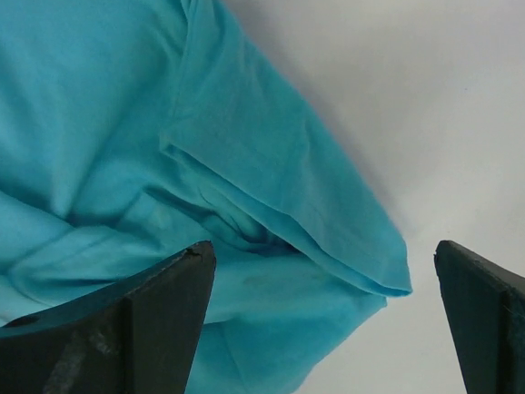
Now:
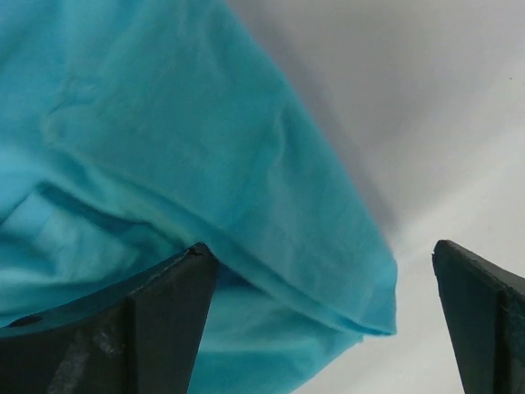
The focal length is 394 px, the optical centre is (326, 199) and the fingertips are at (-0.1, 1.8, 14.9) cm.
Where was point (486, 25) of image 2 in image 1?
[439, 54]
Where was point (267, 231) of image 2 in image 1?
[305, 209]
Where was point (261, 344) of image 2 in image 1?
[304, 306]
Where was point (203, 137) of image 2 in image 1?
[257, 141]
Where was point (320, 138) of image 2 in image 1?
[332, 137]
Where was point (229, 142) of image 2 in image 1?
[273, 145]
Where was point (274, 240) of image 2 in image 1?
[310, 216]
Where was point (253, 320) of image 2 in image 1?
[299, 283]
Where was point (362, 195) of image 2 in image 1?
[368, 183]
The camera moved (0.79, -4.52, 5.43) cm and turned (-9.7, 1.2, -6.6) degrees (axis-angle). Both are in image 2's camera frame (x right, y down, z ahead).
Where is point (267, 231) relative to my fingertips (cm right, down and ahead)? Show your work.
Match in image 1: (305, 209)
Lens distortion: small
Corrected for the turn = (305, 209) rotated by (9.7, -1.2, 6.6) degrees = (299, 139)
Disparity in y = 139 - 231 = -92 px
Pixels from centre = 139 - 199 = -60 px
Depth = (focal length × move down - pixels from centre × move ahead) / disparity = (394 × (-4.52) - (-60) × 5.43) / (-92) = (-1780.88 - (-325.8)) / (-92) = -1455.08 / (-92) = 15.8 cm
Right of the camera = (x - centre x) × depth / focal length = (267 - 326) × 15.8 / 394 = -2.4 cm
Down from the camera = (y - centre y) × depth / focal length = (231 - 199) × 15.8 / 394 = 1.3 cm
Offset = (right, down, depth) - fingertips = (-2.4, 1.3, 15.8) - (-0.1, 1.8, 14.9) = (-2.3, -0.5, 0.9) cm
Between the fingers? maybe
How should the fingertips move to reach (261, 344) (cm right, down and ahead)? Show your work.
Match in image 1: (304, 306)
Lens distortion: small
Corrected for the turn = (304, 306) rotated by (9.7, -1.2, 6.6) degrees = (288, 234)
Disparity in y = 234 - 344 = -110 px
Pixels from centre = 234 - 199 = 35 px
Depth = (focal length × move down - pixels from centre × move ahead) / disparity = (394 × (-4.52) - 35 × 5.43) / (-110) = (-1780.88 - 190.05) / (-110) = -1970.93 / (-110) = 17.9 cm
Right of the camera = (x - centre x) × depth / focal length = (261 - 326) × 17.9 / 394 = -3.0 cm
Down from the camera = (y - centre y) × depth / focal length = (344 - 199) × 17.9 / 394 = 6.6 cm
Offset = (right, down, depth) - fingertips = (-3.0, 6.6, 17.9) - (-0.1, 1.8, 14.9) = (-2.9, 4.8, 3.0) cm
Between the fingers? no
